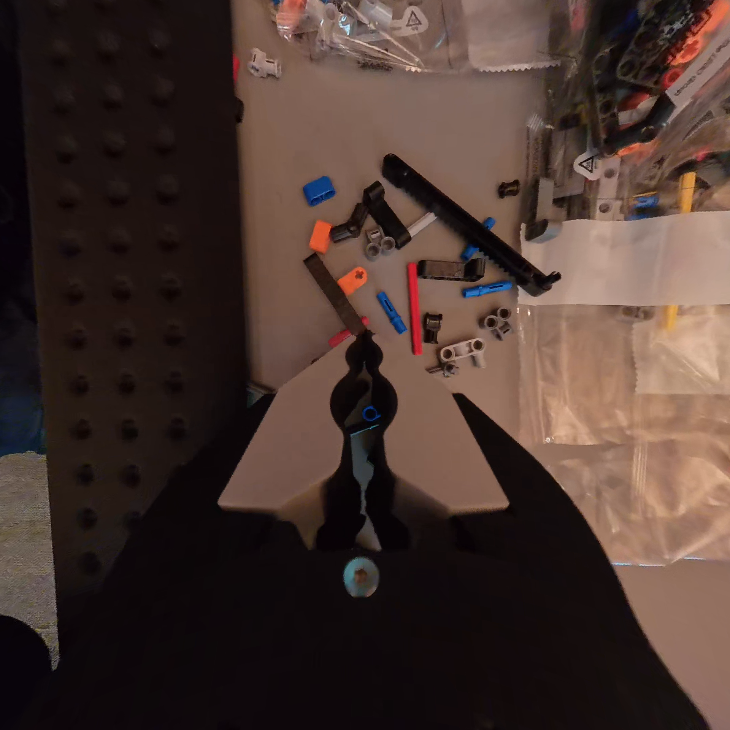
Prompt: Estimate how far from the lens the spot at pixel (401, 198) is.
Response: 6.4 in.

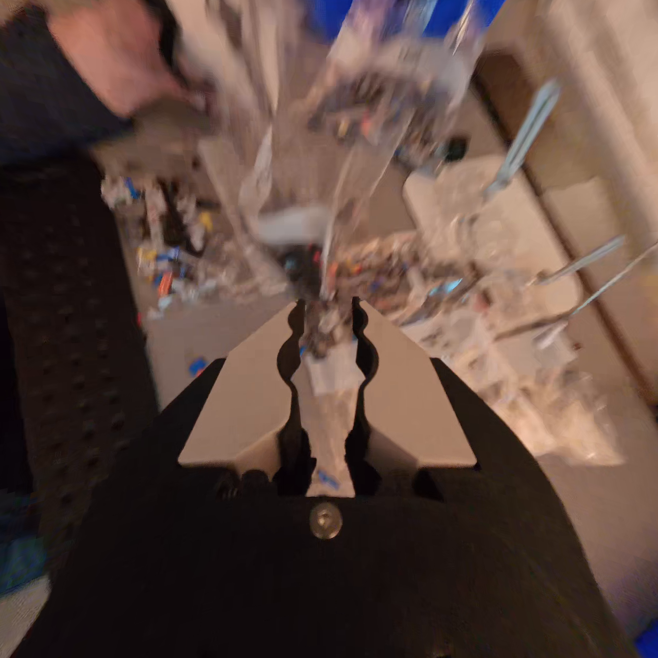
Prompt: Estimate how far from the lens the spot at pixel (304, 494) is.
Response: 10.0 in.

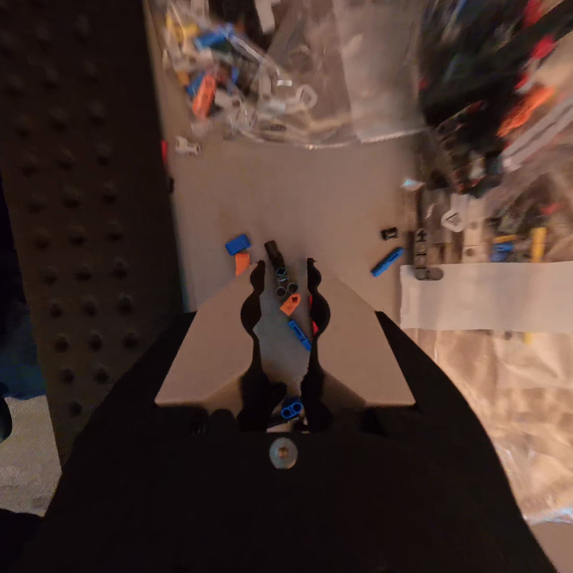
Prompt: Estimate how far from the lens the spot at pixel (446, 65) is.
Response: 4.1 in.

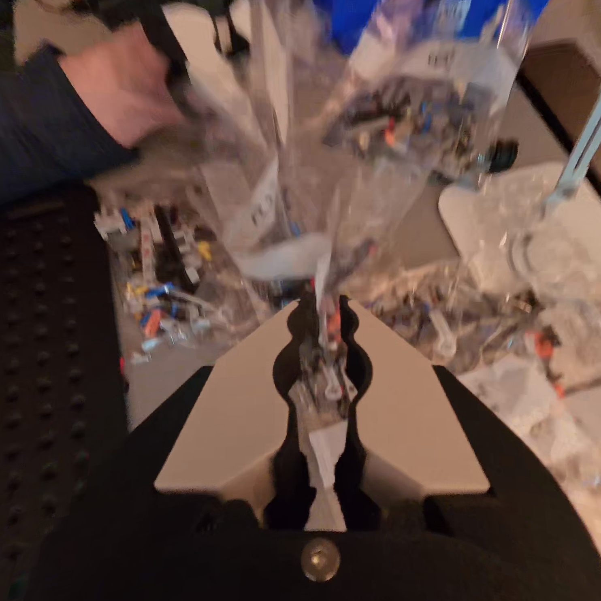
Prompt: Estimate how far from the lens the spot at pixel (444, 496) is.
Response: 2.2 in.

